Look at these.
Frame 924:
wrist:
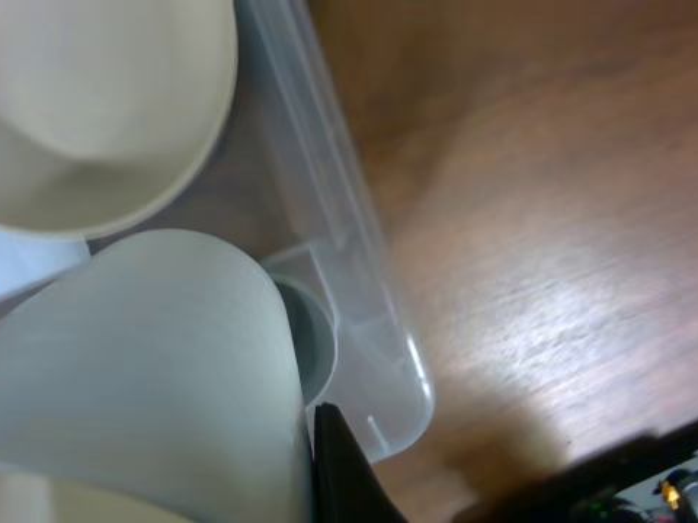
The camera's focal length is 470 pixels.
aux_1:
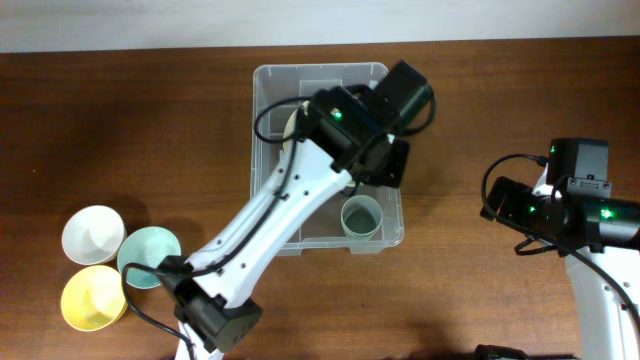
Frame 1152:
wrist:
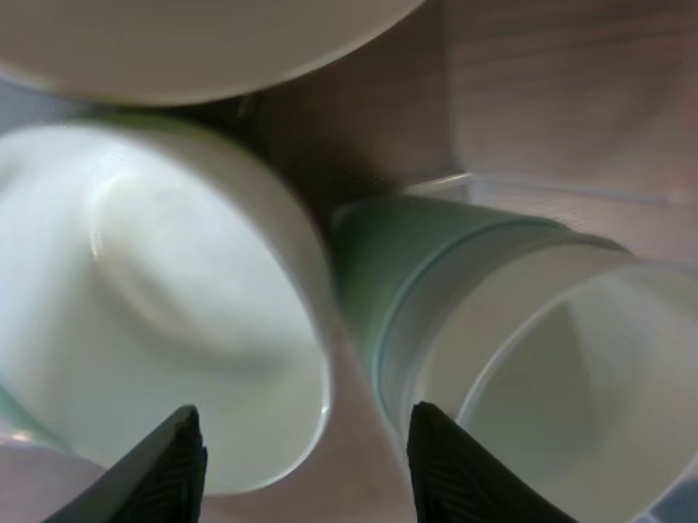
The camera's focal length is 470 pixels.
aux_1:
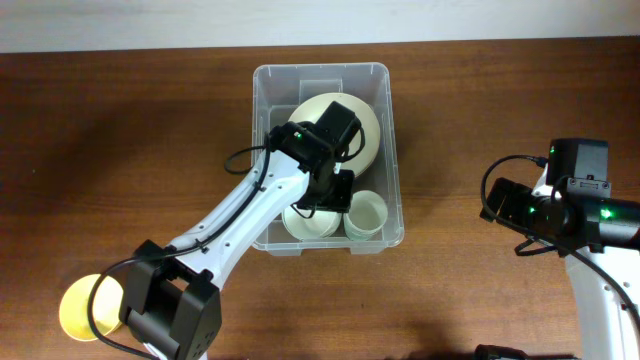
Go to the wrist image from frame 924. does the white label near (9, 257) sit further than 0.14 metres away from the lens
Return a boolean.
true
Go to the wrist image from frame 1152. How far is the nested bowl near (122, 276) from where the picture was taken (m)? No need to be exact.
The distance from the camera to the nested bowl near (122, 276) comes out to 0.17 metres.
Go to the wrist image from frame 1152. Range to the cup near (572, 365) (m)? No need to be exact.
From the look of it, the cup near (572, 365) is 0.13 metres from the camera.
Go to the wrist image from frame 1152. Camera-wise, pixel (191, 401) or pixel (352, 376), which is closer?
In the depth comparison of pixel (191, 401) and pixel (352, 376), the closer one is pixel (191, 401).
